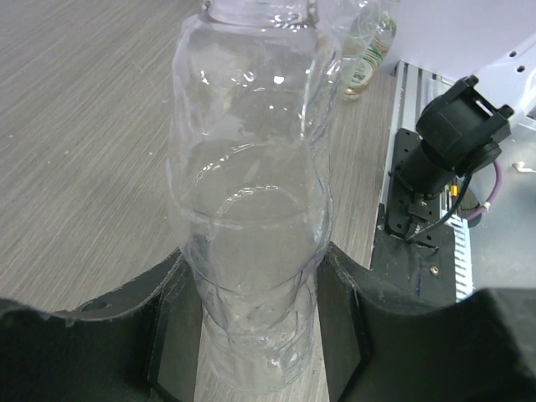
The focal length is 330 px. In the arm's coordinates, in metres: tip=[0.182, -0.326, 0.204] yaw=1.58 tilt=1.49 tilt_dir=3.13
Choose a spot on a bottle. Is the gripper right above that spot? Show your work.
Bottle: pixel (369, 63)
Going straight down, the gripper lands at: (224, 339)
Offset right in the picture: about 0.176 m
Offset up in the picture: about 0.363 m
Picture right, in the arm's axes = (cos(yaw), sin(yaw)) = (cos(1.58), sin(1.58)) = (-0.009, 1.000)
Picture up, in the arm's axes = (-sin(yaw), cos(yaw)) = (-1.000, -0.009)
Move = offset right * picture right + offset up * picture up = 0.176 * (-0.009, 1.000) + 0.363 * (-1.000, -0.009) = (-0.365, 0.173) m
Target = tip + move = (0.182, -0.326) + (-0.365, 0.173) = (-0.183, -0.153) m
Length of the move = sqrt((-0.365)^2 + 0.173^2) = 0.404 m
Lined up (within 0.02 m)? 0.404 >= 0.02, so no
